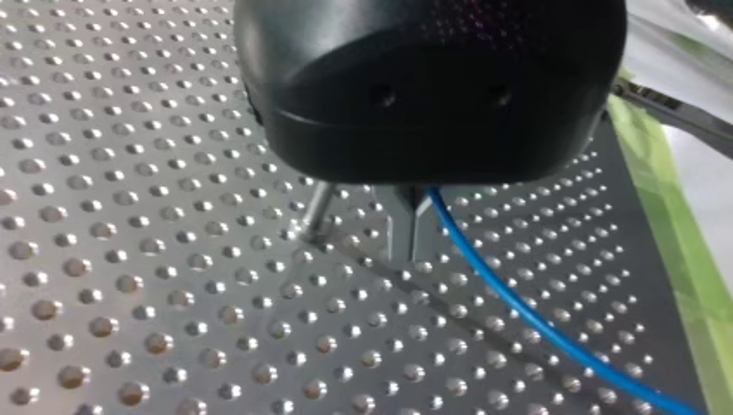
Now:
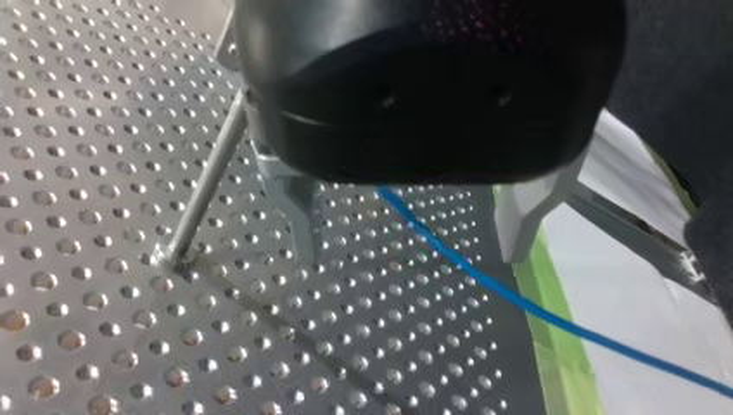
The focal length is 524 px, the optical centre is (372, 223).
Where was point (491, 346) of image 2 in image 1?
[630, 300]
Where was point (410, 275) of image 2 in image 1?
[536, 231]
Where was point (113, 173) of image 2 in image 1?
[244, 155]
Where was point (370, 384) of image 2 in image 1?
[508, 344]
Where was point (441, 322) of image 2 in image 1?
[575, 278]
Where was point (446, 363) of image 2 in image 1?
[584, 320]
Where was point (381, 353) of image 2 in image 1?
[515, 313]
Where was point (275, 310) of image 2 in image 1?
[407, 275]
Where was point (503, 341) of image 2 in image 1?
[643, 293]
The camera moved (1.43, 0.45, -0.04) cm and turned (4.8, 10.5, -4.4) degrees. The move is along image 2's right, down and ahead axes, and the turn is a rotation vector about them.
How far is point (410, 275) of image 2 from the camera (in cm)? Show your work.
Same point in image 1: (536, 231)
Lens distortion: small
Without the rotation = (536, 231) rotated by (-4.8, -10.5, 4.4) degrees = (433, 283)
Disparity in x = 433 − 410 = 23 px
Pixels from centre = 433 − 372 = 61 px
Depth = (focal length × move right − pixels from centre × move ahead) / disparity = (524 × 1.43 − 61 × (-0.04)) / 23 = (749.32 − (-2.44)) / 23 = 751.76 / 23 = 32.7 cm
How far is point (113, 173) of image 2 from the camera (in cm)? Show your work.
Same point in image 1: (244, 155)
Lens distortion: small
Without the rotation = (244, 155) rotated by (-4.8, -10.5, 4.4) degrees = (142, 182)
Disparity in x = 142 − 113 = 29 px
Pixels from centre = 142 − 372 = -230 px
Depth = (focal length × move right − pixels from centre × move ahead) / disparity = (524 × 1.43 − (-230) × (-0.04)) / 29 = (749.32 − 9.2) / 29 = 740.12 / 29 = 25.5 cm
